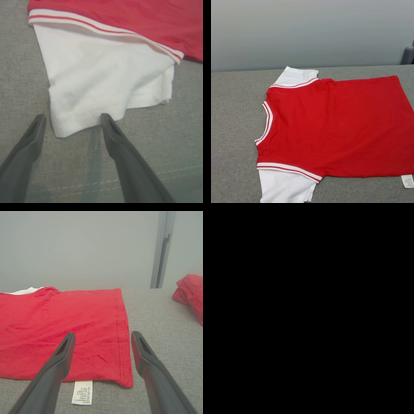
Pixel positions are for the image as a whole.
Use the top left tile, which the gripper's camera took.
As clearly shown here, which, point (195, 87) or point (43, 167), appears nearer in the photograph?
point (43, 167)

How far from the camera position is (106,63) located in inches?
5.06

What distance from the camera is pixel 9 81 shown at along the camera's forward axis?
9.6 centimetres

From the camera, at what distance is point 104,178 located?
105 mm

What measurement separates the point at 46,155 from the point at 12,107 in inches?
1.67

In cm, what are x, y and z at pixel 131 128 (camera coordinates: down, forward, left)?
(2.4, 12.6, -2.6)

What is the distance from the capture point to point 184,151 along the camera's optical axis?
0.140 meters

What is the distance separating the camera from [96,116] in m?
0.117

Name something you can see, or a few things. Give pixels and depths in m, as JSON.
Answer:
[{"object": "white sleeve", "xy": [104, 79], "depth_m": 0.126}]

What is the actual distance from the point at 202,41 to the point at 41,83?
21.3 centimetres

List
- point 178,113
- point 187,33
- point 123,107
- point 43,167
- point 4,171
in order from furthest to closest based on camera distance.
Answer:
point 187,33 > point 178,113 > point 123,107 > point 43,167 > point 4,171

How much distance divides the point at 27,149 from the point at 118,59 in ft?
0.358

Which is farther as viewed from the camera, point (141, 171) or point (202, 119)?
point (202, 119)

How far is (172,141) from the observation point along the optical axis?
5.44 inches

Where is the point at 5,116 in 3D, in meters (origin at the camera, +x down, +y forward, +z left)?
(0.011, 0.088, 0.068)

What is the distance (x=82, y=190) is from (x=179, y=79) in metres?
0.151

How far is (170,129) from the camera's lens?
0.464ft

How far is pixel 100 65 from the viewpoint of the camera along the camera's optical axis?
0.126m
